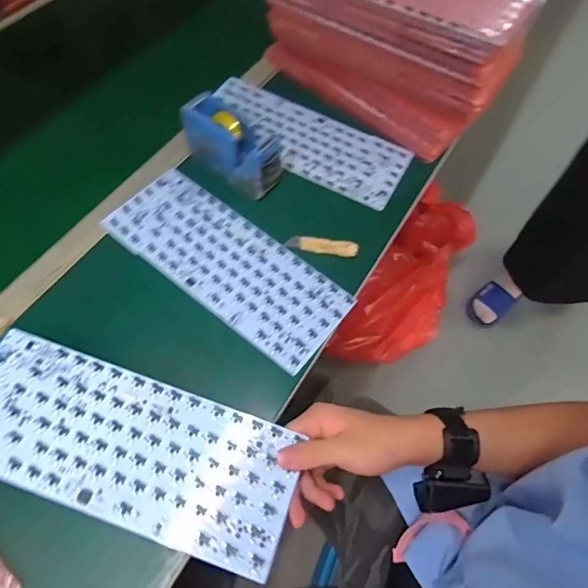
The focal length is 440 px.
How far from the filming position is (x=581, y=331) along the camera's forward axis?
1.26 meters

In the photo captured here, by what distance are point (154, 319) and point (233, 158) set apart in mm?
224

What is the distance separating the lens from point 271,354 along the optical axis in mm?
481

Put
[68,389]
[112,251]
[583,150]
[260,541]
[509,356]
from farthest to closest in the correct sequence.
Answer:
[509,356]
[583,150]
[112,251]
[68,389]
[260,541]

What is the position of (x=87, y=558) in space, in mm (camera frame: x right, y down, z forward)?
(-187, 239, 395)

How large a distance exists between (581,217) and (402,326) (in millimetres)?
504

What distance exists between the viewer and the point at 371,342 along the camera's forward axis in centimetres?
117.6

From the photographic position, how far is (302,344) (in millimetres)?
488

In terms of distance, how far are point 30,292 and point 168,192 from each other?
204mm

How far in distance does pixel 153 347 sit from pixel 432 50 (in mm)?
480

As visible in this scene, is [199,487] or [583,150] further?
[583,150]

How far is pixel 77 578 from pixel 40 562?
0.123 feet

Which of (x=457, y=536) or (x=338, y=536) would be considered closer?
(x=457, y=536)

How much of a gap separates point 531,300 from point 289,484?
3.730ft

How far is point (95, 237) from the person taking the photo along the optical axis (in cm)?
53.8

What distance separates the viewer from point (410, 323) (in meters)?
1.21

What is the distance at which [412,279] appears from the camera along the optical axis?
1.21 metres

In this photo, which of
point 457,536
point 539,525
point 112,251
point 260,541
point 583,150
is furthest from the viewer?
point 583,150

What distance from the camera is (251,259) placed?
0.53 metres

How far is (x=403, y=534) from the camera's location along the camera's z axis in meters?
0.49

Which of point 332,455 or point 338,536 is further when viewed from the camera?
point 338,536

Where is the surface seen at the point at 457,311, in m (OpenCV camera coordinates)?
(0.538, 0.058, 1.440)

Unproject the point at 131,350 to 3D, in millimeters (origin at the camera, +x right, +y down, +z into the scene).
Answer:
(-187, 65, 501)
